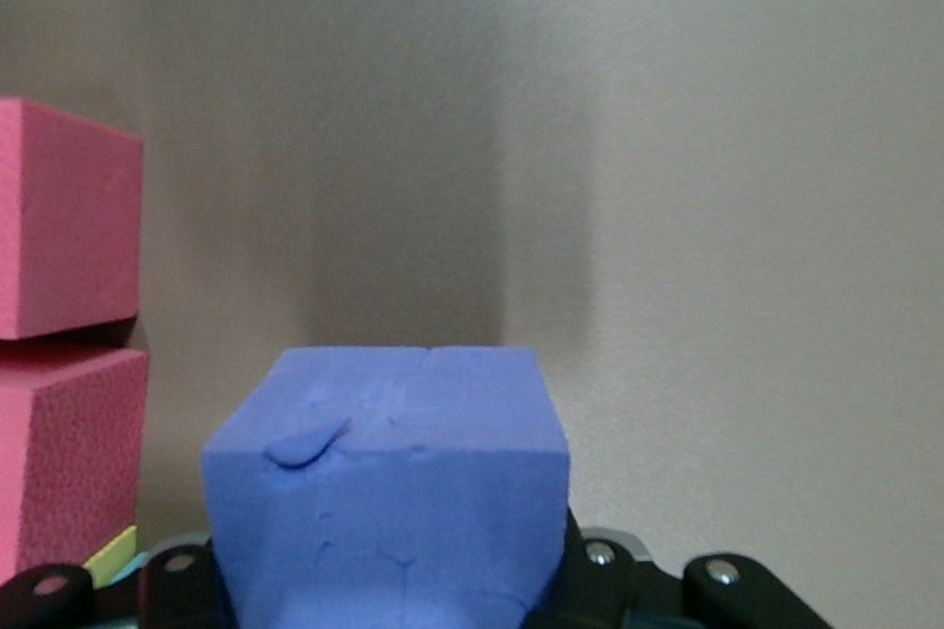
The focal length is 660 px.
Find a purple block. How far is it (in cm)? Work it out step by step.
Location: (388, 482)
Edge pixels: (207, 500), (566, 500)
Span in pixels = 566 - 207 = 359 px
Real span ~ 5.9 cm
Distance from the camera = focal length * real span / span in pixels = 660 * 5.9 / 359 = 10.8 cm
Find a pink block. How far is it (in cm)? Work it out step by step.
Location: (24, 194)
Edge pixels: (23, 100), (23, 336)
Span in pixels = 336 - 100 = 236 px
Real span ~ 5.9 cm
Distance from the camera = focal length * real span / span in pixels = 660 * 5.9 / 236 = 16.5 cm
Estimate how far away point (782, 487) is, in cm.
21.2
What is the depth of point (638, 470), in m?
0.214
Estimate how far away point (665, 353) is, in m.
0.213
